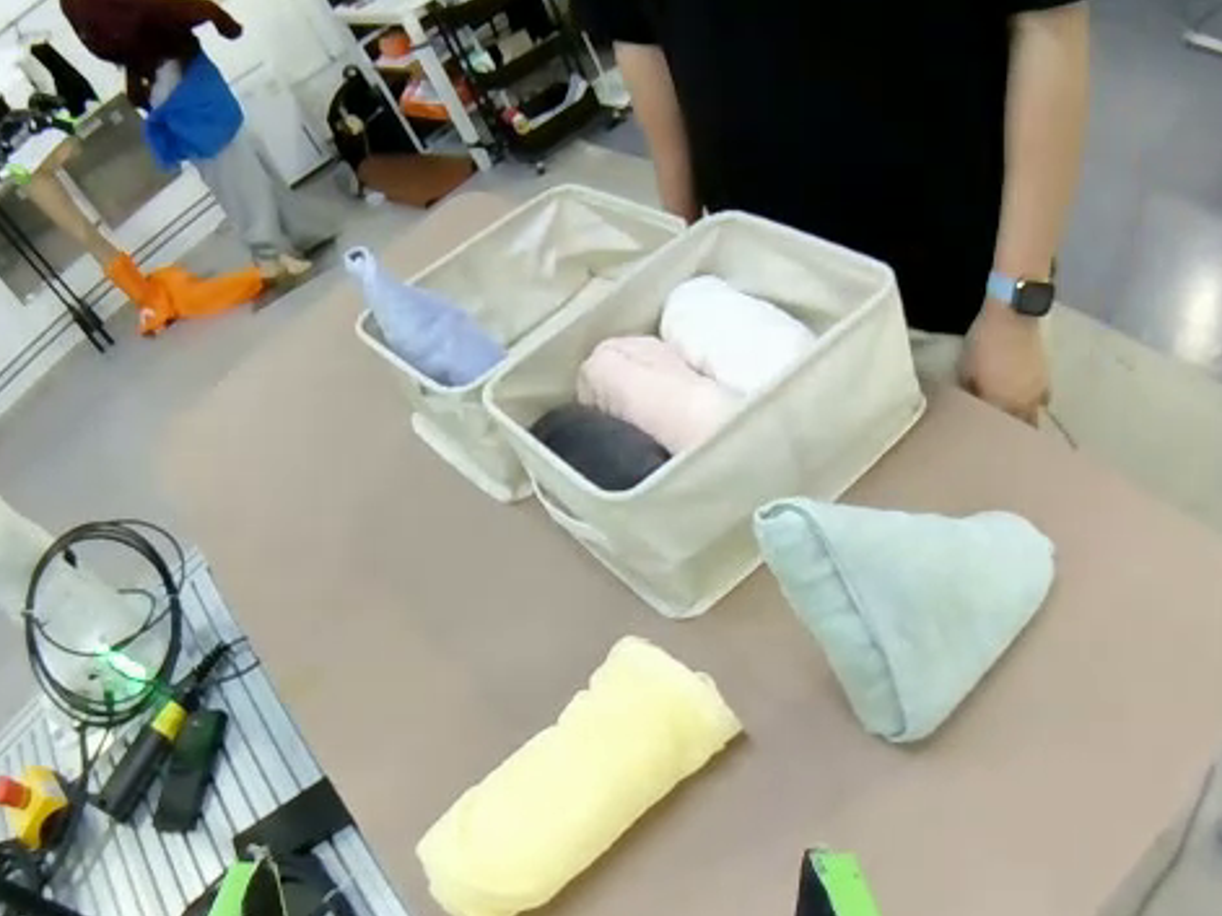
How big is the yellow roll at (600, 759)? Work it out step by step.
True span ≈ 22.2 cm
Endpoints: (442, 907), (695, 672)
Span in the image = √((695 - 442)² + (907 - 672)²) = 345 px
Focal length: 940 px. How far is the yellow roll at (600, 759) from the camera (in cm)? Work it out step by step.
Distance = focal length · true span / span in the image = 940 · 22.2 / 345 = 60.5 cm
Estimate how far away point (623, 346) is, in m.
0.774
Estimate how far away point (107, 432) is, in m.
3.269
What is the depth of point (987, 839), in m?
0.519
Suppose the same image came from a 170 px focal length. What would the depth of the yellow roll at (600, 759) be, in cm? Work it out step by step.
Distance = focal length · true span / span in the image = 170 · 22.2 / 345 = 10.9 cm
